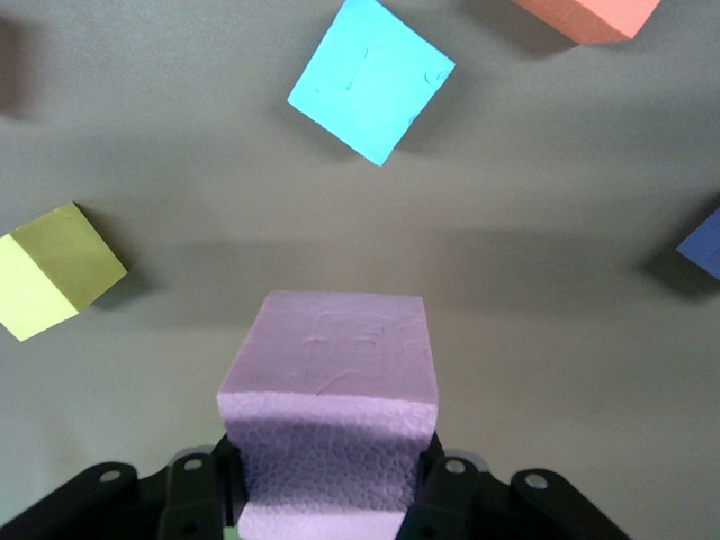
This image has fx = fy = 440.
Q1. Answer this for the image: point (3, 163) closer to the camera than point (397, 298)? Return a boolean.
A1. False

